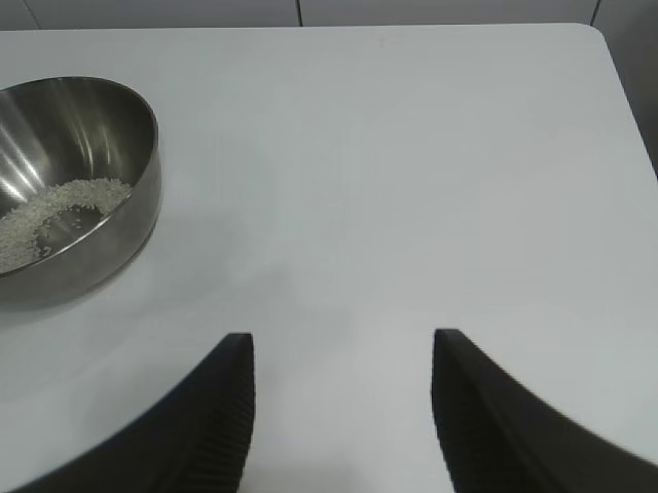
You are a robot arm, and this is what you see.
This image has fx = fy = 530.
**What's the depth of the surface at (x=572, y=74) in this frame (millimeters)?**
542 mm.

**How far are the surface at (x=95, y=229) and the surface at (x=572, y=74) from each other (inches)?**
18.7 in.

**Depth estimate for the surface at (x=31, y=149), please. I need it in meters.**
0.431 m.

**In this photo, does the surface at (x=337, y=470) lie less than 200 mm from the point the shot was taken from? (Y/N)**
N.

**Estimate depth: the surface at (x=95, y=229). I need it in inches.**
12.3 in.

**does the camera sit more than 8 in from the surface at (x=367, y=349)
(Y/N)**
Y.

